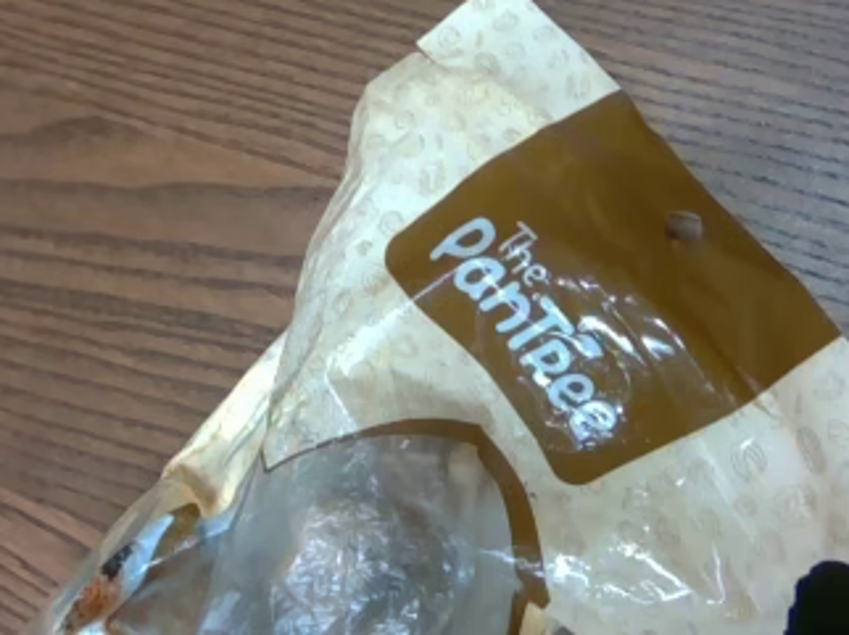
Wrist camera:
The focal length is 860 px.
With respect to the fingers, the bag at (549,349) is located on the right.
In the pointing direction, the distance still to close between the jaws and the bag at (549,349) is 8 cm.
